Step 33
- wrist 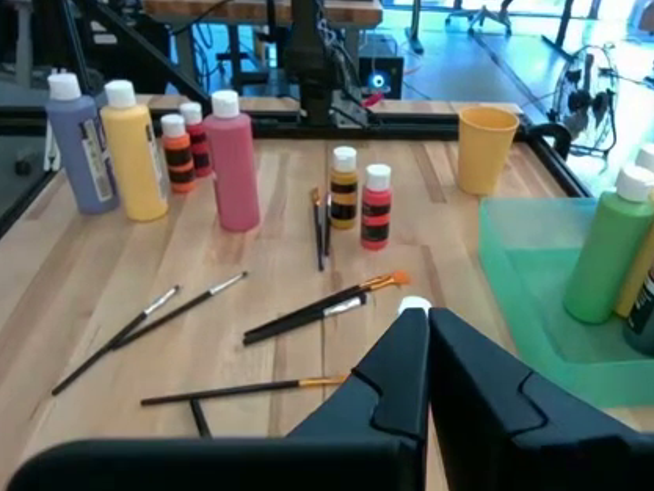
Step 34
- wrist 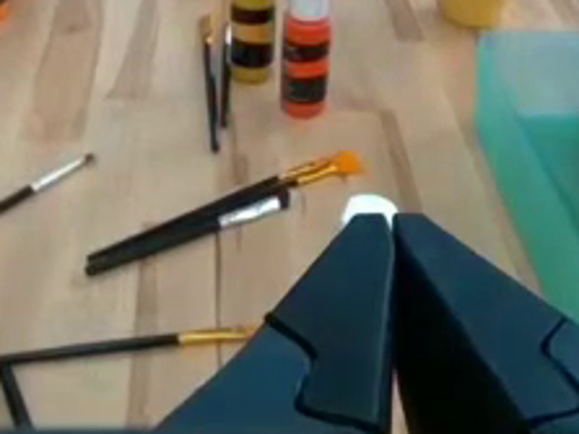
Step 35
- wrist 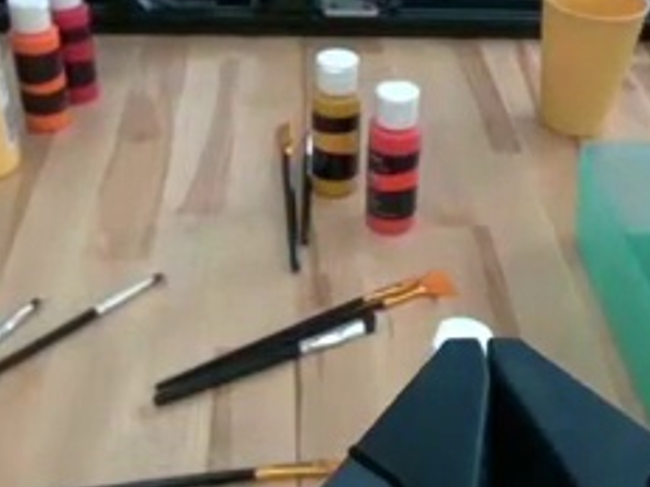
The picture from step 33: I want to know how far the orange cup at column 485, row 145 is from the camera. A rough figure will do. ~65 centimeters.
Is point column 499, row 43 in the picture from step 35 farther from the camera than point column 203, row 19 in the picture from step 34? Yes.
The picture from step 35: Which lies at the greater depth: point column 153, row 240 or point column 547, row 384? Point column 153, row 240.
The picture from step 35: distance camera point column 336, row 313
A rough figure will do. ~53 centimeters.
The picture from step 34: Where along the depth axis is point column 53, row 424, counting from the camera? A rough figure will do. ~40 centimeters.
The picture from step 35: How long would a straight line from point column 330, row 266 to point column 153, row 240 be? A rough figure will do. ~11 centimeters.
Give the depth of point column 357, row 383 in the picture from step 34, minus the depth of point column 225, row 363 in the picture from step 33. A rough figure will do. -40 centimeters.
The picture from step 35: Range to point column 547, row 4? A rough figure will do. ~66 centimeters.
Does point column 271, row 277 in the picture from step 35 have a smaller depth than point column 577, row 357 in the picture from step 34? No.
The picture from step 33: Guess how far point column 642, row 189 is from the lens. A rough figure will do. ~43 centimeters.
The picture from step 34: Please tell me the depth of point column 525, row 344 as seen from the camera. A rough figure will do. ~7 centimeters.
